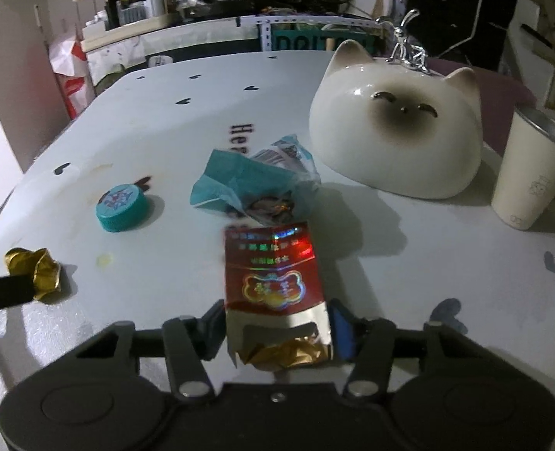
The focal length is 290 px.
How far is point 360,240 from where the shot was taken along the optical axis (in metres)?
0.21

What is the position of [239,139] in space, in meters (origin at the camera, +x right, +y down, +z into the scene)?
(-0.043, -0.098, 0.319)

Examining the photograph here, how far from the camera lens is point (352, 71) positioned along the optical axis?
0.703 ft

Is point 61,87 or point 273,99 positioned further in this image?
point 61,87

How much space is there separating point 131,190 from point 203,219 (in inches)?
2.96

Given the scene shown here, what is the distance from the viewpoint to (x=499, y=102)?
717mm

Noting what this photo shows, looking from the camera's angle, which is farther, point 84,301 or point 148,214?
point 148,214

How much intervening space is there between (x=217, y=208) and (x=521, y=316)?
10.08 inches

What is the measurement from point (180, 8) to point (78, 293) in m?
0.94

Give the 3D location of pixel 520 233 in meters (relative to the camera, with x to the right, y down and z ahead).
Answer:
(0.232, 0.005, 0.204)

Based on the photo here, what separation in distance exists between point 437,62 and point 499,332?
2.733 feet

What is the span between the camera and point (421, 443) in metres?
0.04

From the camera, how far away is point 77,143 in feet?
1.18

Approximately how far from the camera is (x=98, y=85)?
0.78 meters

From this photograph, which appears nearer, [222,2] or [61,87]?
[222,2]

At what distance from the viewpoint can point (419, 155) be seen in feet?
0.68

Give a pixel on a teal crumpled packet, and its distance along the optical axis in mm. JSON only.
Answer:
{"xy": [251, 183], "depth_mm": 157}

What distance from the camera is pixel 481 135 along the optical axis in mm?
200
